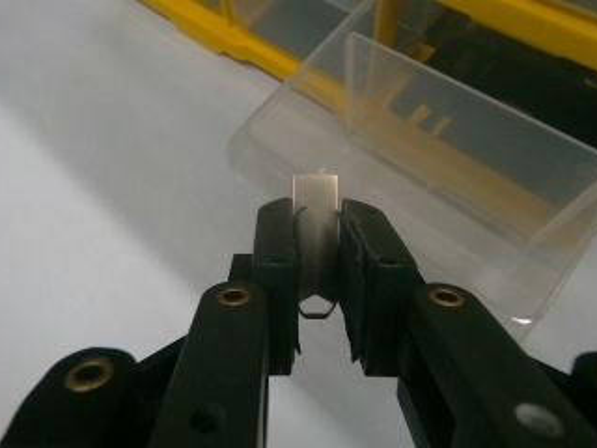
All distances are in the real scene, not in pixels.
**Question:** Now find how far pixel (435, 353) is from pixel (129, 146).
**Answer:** I'd say 27.0 centimeters.

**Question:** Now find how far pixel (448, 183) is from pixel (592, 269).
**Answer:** I'd say 9.0 centimeters.

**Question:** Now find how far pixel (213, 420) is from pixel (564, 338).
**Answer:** I'd say 22.2 centimeters.

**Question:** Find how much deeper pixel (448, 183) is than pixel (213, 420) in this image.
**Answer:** 18.1 centimeters, approximately.

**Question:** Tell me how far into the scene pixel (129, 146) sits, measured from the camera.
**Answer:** Around 28.1 centimeters.

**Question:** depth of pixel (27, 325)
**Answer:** Its depth is about 23.1 centimeters.

